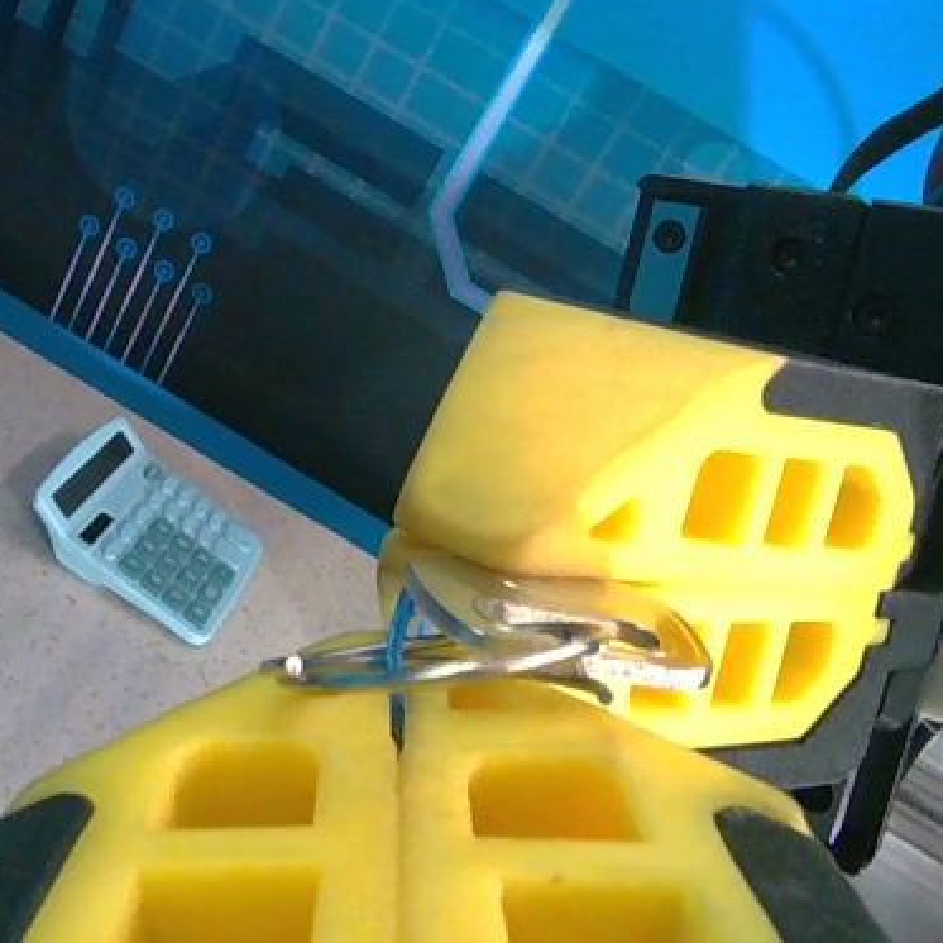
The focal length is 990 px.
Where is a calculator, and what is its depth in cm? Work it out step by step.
Pixel: (130, 527)
Edge pixels: (59, 463), (229, 611)
Span in the image = √((229 − 59)² + (611 − 463)²) = 225 px
Actual span ≈ 14.5 cm
Distance from the camera = focal length × actual span / span in the image = 990 × 14.5 / 225 = 63.8 cm
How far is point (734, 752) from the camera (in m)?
0.111
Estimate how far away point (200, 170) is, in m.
0.774
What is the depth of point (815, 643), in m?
0.116
